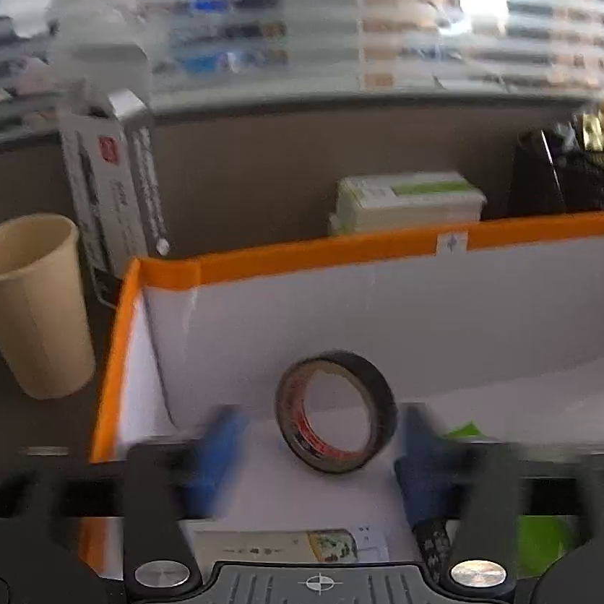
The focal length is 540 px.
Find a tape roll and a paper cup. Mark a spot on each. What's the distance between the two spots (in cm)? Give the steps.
Tape roll: pixel (318, 454), depth ≈ 24.4 cm
Paper cup: pixel (50, 316), depth ≈ 26.7 cm
Gap in the image plane ≈ 15.9 cm
Depth gap = 26.7 - 24.4 = 2.3 cm
Distance = √(gap in the image plane² + depth gap²) = √(15.9² + 2.3²) = 16.1 cm
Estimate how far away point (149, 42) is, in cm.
31.9
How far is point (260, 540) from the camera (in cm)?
20.8
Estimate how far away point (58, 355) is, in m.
0.28
